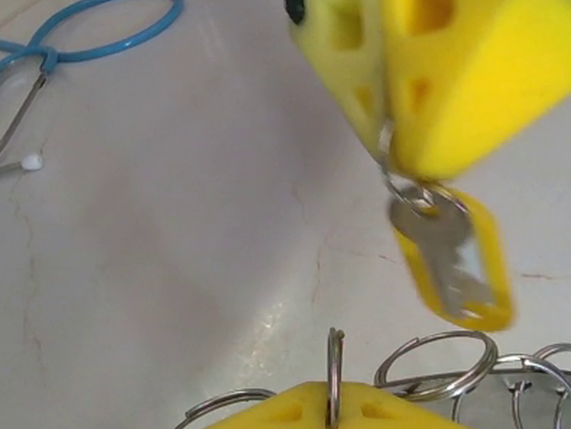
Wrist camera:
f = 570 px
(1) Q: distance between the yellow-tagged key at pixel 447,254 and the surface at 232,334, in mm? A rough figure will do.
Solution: 201mm
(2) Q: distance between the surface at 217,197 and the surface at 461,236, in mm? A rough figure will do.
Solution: 272mm
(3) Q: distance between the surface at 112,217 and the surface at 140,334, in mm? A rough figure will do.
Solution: 99mm
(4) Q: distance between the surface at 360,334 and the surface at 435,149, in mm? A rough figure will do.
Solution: 190mm
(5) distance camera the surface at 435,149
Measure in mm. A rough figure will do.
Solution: 93mm
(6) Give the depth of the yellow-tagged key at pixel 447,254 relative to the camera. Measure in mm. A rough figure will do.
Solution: 101mm
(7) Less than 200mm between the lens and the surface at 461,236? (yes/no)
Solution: yes
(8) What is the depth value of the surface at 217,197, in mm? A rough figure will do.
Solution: 360mm
